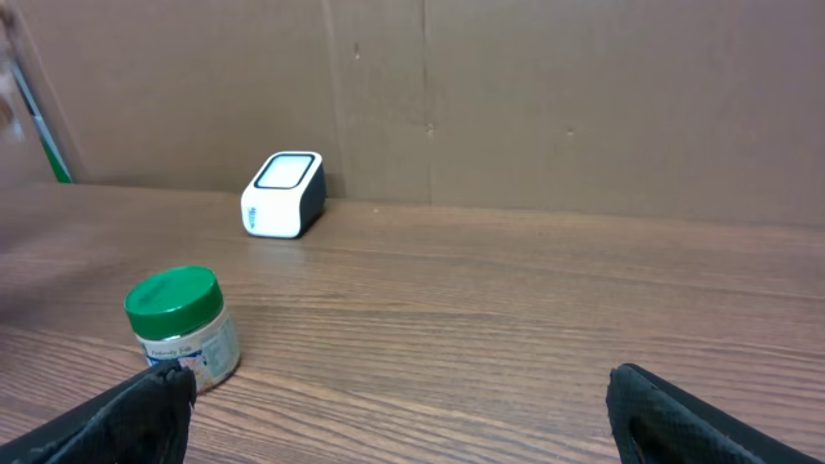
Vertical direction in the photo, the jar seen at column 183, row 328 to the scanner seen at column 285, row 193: up.
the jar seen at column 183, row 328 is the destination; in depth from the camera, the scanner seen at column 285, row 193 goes closer
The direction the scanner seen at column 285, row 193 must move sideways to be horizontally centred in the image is right.
